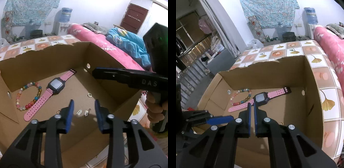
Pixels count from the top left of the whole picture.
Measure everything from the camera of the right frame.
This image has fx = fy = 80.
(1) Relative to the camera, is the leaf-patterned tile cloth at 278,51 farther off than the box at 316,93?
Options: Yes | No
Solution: Yes
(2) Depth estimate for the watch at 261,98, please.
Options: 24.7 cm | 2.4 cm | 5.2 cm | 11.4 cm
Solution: 24.7 cm
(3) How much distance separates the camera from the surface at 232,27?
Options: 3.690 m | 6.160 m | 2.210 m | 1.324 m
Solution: 1.324 m
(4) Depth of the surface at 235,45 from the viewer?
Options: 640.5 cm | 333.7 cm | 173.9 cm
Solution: 173.9 cm
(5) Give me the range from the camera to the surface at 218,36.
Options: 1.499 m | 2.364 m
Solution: 1.499 m
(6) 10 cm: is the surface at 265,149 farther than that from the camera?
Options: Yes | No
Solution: Yes
